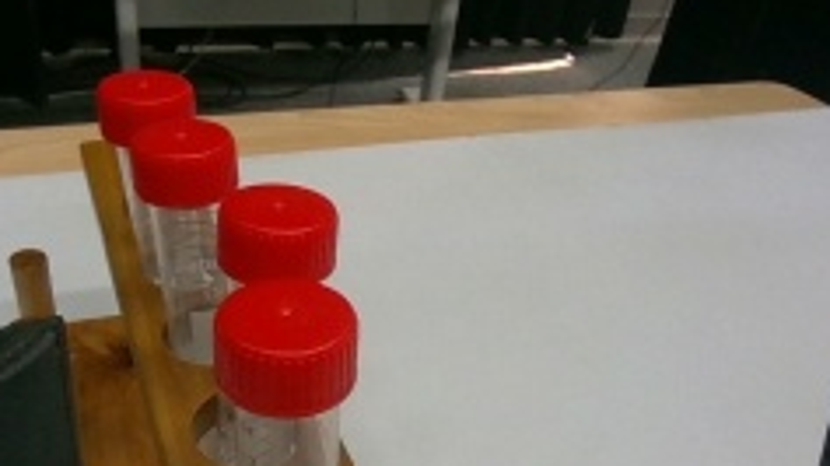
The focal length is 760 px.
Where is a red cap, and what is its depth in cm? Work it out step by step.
Location: (281, 320)
Endpoints: (215, 348), (355, 348)
Apparent size = 355 − 215 = 140 px
Physical size ≈ 1.9 cm
Distance = focal length × physical size ÷ apparent size = 760 × 1.9 ÷ 140 = 10.3 cm
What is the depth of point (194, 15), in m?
1.68
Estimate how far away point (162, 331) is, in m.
0.17
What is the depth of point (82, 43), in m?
2.05
